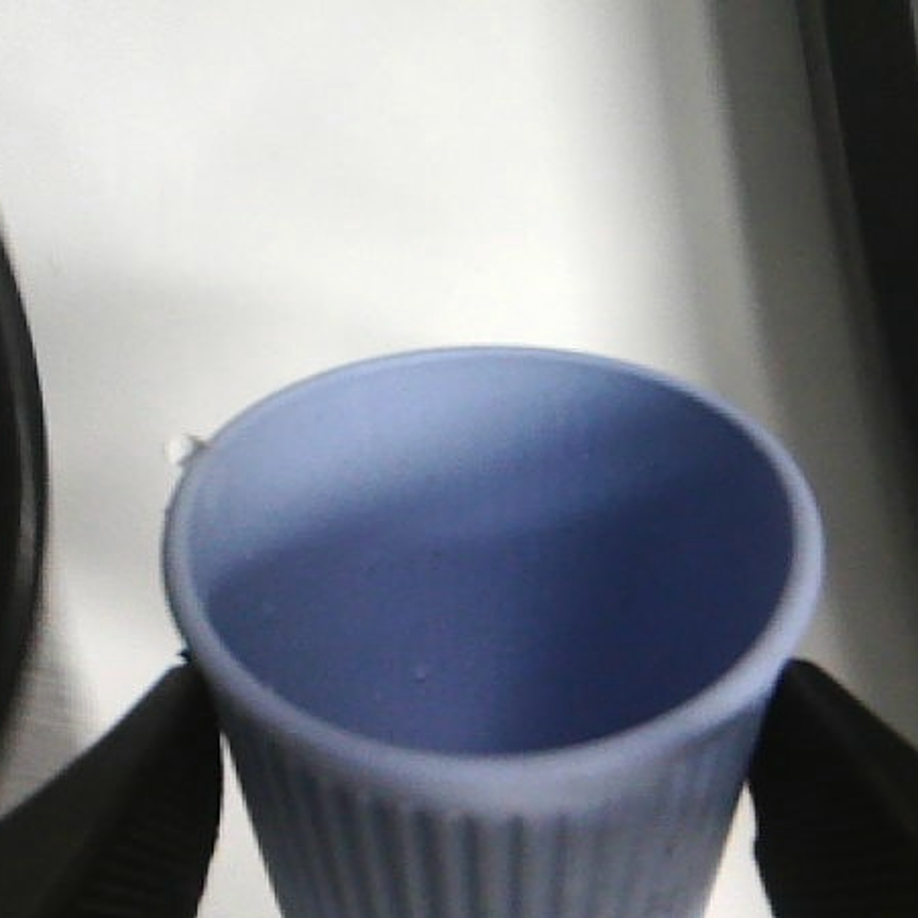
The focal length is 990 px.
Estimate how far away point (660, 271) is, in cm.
34.3
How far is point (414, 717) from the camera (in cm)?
17.4
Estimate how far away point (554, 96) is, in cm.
35.0
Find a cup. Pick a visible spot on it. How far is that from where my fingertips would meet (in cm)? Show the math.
Where the fingertips would meet: at (504, 737), depth ~ 11.7 cm
Cup: at (493, 591), depth ~ 17.4 cm
Ahead = object depth - fingertip depth = 17.4 - 11.7 = 5.7 cm
Right of the fingertips ~ -0.2 cm
Down from the fingertips ~ -1.0 cm
Straight-line distance = sqrt(ahead**2 + right**2 + down**2) = sqrt(5.7**2 + (-0.2)**2 + (-1.0)**2) = 5.8 cm
